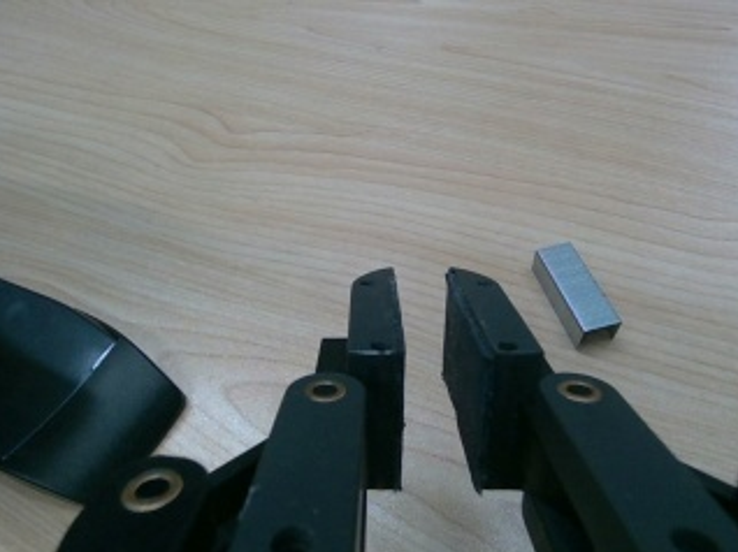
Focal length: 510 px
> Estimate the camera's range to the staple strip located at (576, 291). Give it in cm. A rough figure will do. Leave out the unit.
16
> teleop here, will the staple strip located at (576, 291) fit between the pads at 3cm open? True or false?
true
